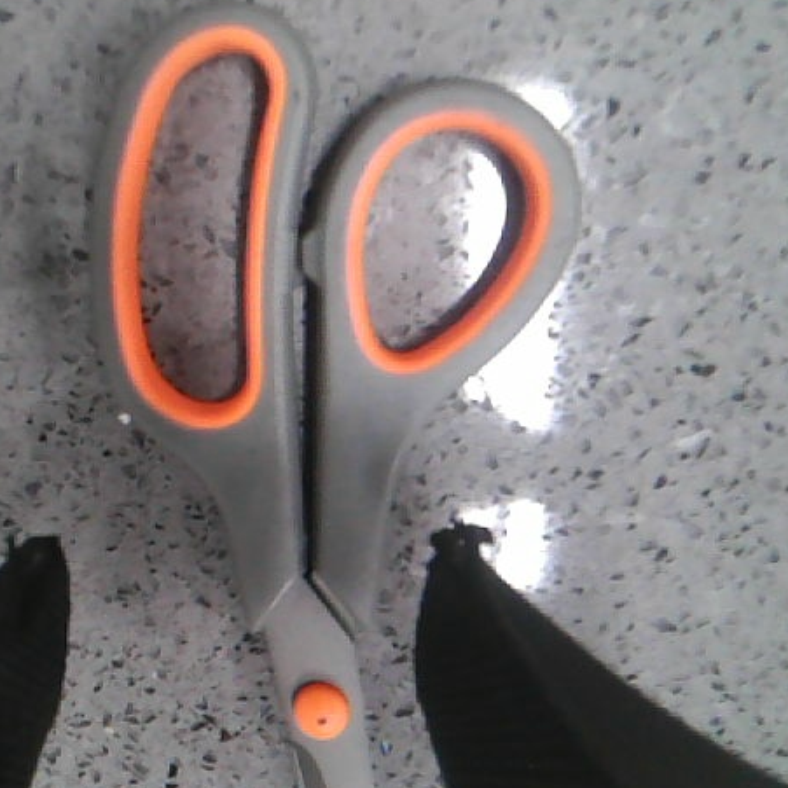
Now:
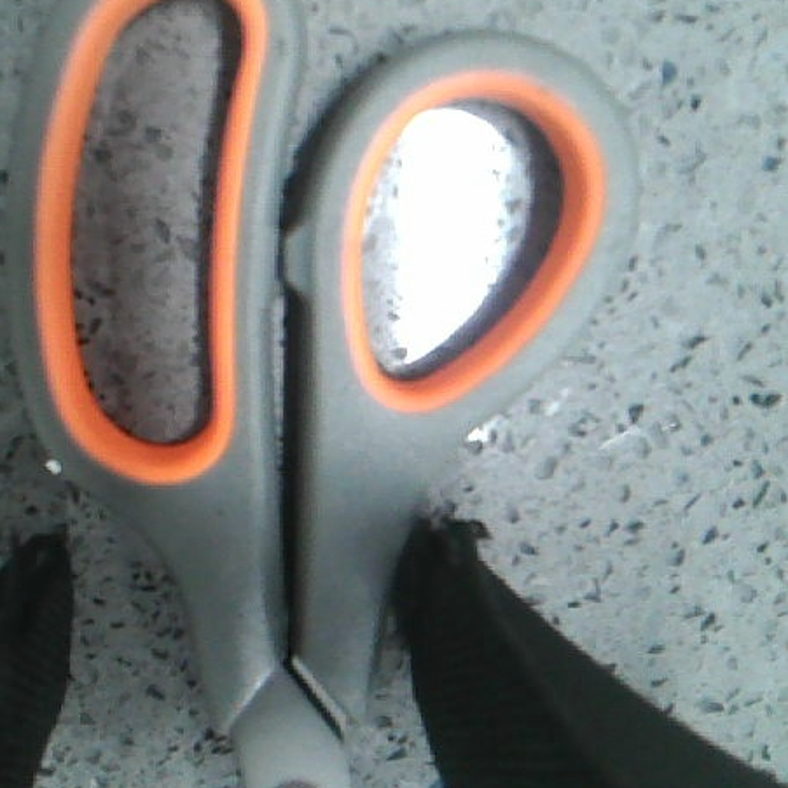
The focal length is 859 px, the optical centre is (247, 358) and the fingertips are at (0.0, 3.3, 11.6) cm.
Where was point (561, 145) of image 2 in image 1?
[518, 166]
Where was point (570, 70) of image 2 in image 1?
[522, 109]
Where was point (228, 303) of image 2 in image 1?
[257, 289]
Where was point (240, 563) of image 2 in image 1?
[269, 493]
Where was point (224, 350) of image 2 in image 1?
[254, 326]
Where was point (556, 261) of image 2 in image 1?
[518, 256]
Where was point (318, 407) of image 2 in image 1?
[329, 371]
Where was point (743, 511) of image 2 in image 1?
[688, 462]
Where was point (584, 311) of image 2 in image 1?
[540, 296]
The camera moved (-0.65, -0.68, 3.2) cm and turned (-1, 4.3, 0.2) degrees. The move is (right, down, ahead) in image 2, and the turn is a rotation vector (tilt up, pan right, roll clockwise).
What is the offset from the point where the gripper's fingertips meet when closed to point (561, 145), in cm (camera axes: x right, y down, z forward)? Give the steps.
Match in image 1: (518, 166)
Lens distortion: small
With the camera's turn undone = (518, 166) rotated by (1, -4.3, -0.2) degrees = (449, 153)
Disparity in x = 449 - 561 = -112 px
Pixels from centre = 449 - 247 = 202 px
Depth = (focal length · move right - pixels from centre · move ahead) / disparity = (859 · (-0.65) - 202 · 3.2) / (-112) = (-558.35 - 646.4) / (-112) = -1204.75 / (-112) = 10.8 cm
Right of the camera = (x - centre x) · depth / focal length = (561 - 247) · 10.8 / 859 = 3.9 cm
Down from the camera = (y - centre y) · depth / focal length = (145 - 358) · 10.8 / 859 = -2.7 cm
From the fingertips = (right, down, depth) - fingertips = (3.9, -2.7, 10.8) - (0.0, 3.3, 11.6) = (3.9, -6.0, -0.8) cm
Between the fingers? no
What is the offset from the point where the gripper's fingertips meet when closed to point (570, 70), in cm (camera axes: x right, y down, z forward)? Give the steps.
Match in image 1: (522, 109)
Lens distortion: small
With the camera's turn undone = (522, 109) rotated by (1, -4.3, -0.2) degrees = (453, 97)
Disparity in x = 453 - 570 = -117 px
Pixels from centre = 453 - 247 = 206 px
Depth = (focal length · move right - pixels from centre · move ahead) / disparity = (859 · (-0.65) - 206 · 3.2) / (-117) = (-558.35 - 659.2) / (-117) = -1217.55 / (-117) = 10.4 cm
Right of the camera = (x - centre x) · depth / focal length = (570 - 247) · 10.4 / 859 = 3.9 cm
Down from the camera = (y - centre y) · depth / focal length = (70 - 358) · 10.4 / 859 = -3.5 cm
From the fingertips = (right, down, depth) - fingertips = (3.9, -3.5, 10.4) - (0.0, 3.3, 11.6) = (3.9, -6.8, -1.2) cm
Between the fingers? no
